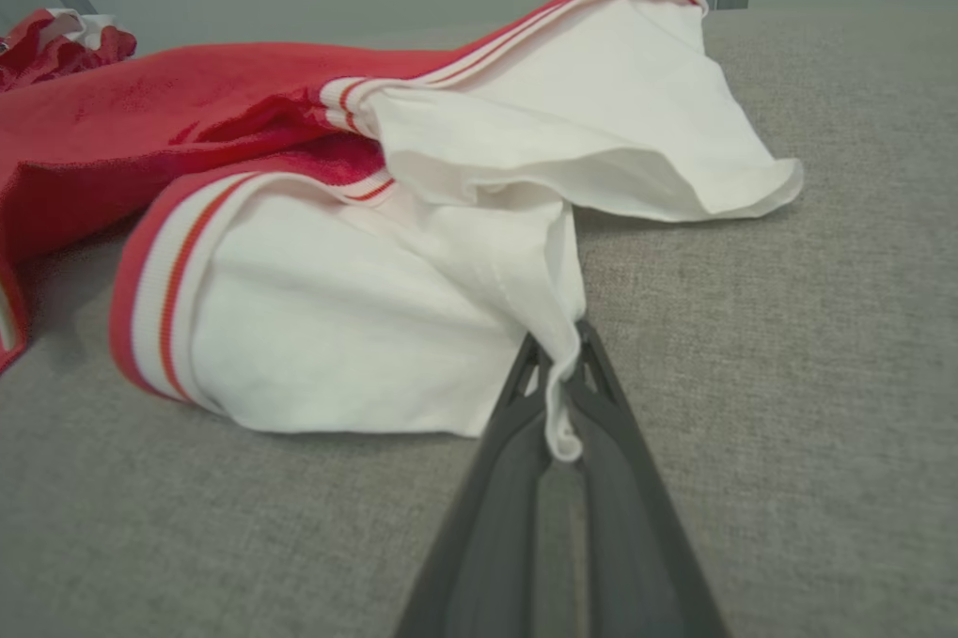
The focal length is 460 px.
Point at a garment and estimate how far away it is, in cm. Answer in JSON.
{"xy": [340, 279], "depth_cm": 10.9}
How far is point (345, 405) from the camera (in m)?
0.107
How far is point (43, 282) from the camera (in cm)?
18.1
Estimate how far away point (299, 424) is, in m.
0.108
